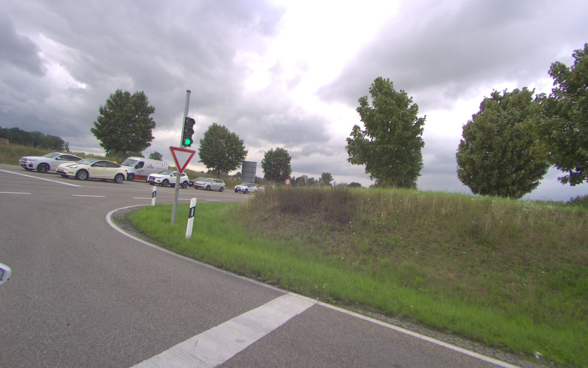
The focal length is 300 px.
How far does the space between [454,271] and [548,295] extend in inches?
60.6

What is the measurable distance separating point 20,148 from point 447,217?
150 feet

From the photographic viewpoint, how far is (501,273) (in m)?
6.13

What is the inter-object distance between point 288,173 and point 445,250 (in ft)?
218

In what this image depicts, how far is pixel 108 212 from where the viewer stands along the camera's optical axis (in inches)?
399

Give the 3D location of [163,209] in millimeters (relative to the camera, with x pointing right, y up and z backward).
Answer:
(-5172, -656, -11803)

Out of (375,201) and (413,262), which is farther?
(375,201)

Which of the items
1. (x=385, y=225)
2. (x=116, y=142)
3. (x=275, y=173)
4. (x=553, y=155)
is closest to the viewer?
(x=385, y=225)

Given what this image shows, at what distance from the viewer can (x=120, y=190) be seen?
57.1ft

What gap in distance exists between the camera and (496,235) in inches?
274

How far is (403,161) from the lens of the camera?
52.1 feet

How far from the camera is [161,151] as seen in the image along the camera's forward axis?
855 centimetres

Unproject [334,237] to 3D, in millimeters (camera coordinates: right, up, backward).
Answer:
(1072, -1200, -8347)

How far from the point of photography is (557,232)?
261 inches

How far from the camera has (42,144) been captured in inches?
1476

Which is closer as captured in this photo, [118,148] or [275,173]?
[118,148]

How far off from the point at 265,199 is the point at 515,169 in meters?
28.6

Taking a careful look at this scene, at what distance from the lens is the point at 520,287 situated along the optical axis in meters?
5.71

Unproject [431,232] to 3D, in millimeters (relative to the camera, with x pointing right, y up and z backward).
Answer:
(3472, -981, -7689)

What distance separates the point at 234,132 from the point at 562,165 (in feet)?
163

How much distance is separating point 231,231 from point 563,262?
808 centimetres

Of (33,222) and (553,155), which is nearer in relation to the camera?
(33,222)

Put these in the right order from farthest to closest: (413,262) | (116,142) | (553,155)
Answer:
(116,142)
(553,155)
(413,262)
